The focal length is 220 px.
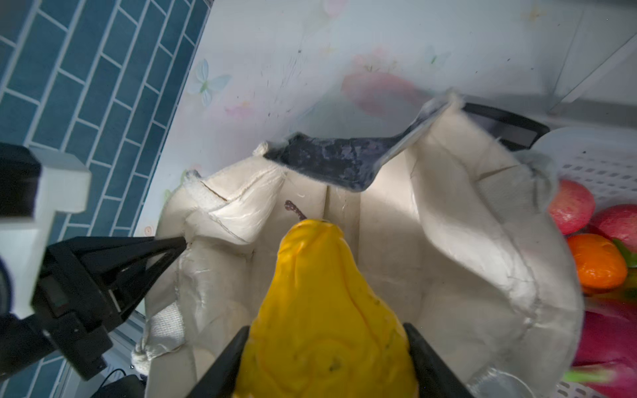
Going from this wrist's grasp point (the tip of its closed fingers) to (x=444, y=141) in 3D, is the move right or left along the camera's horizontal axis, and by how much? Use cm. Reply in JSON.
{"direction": "right", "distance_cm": 8.9}

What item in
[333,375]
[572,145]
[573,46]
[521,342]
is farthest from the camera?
[573,46]

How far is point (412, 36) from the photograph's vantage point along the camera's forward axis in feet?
1.317

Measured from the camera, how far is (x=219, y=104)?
497mm

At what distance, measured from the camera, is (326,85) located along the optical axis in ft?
1.416

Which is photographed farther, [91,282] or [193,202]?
[193,202]

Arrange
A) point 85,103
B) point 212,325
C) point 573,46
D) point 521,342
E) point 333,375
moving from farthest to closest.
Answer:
point 85,103
point 573,46
point 212,325
point 521,342
point 333,375

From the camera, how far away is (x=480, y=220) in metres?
0.187

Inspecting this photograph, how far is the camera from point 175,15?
20.87 inches

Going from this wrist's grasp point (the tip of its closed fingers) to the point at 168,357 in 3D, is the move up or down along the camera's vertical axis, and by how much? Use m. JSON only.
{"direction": "down", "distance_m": 0.065}

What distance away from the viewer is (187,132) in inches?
20.06

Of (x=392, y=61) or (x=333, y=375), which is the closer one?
(x=333, y=375)

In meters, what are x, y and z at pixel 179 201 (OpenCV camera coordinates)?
(-0.132, -0.006, 0.206)

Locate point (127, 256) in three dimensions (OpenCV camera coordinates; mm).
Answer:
(-143, 33, 163)

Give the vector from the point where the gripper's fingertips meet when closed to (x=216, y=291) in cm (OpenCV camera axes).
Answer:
(-10.9, 3.0, 13.5)

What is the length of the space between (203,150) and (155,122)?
18.0 cm

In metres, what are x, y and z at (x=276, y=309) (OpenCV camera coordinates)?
(-0.016, 0.032, 0.075)

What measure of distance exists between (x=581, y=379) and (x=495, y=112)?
0.952 feet

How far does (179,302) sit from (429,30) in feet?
1.737

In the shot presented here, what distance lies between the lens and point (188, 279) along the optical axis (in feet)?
0.755

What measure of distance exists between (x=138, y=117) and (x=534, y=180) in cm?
69.6

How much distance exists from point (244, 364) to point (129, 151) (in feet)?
2.077

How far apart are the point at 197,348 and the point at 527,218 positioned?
0.280 meters

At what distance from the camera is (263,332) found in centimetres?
7.1

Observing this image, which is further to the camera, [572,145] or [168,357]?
[572,145]

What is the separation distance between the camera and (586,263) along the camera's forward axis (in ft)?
0.800

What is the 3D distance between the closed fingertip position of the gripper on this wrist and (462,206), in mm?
163
